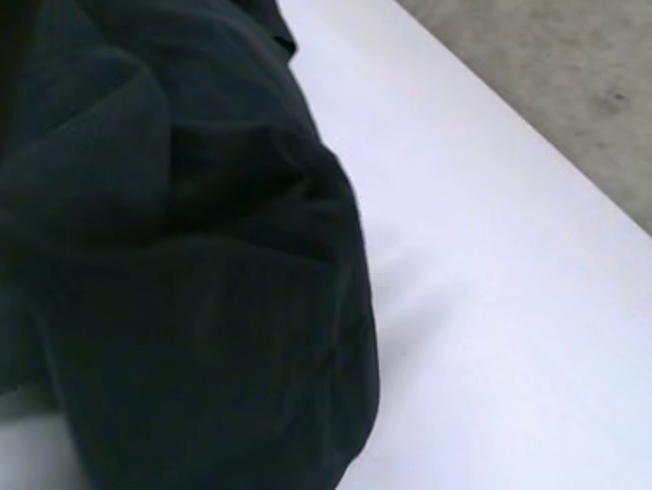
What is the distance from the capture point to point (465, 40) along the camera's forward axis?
2.276 feet

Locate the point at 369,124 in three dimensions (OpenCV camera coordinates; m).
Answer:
(0.032, -0.089, 0.499)

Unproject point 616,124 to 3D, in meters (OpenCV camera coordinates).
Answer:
(0.274, -0.114, 0.631)

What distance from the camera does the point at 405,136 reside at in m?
0.52

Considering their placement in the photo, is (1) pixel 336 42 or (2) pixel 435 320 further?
(1) pixel 336 42

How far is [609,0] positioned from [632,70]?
0.220ft

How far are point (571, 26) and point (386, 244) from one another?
1.174 ft

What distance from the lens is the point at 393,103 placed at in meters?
0.54

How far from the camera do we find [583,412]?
1.323ft

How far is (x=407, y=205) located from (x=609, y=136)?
11.66 inches

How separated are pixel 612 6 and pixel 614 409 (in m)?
0.37

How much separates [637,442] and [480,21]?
43.7cm

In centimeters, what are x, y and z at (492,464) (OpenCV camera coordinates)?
(8.1, 10.6, 34.0)

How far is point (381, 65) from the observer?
0.58m

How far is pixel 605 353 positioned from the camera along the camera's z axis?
458 millimetres

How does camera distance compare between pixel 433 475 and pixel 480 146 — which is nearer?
pixel 433 475

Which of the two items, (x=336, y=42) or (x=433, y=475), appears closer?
(x=433, y=475)

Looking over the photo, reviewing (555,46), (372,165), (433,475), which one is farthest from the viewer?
(555,46)

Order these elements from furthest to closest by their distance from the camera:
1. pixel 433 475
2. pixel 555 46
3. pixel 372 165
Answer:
pixel 555 46, pixel 372 165, pixel 433 475

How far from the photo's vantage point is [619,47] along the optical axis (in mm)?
608

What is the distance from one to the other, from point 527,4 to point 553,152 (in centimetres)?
14.7

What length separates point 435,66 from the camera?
25.34 inches

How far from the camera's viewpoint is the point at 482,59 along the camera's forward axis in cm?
69.0
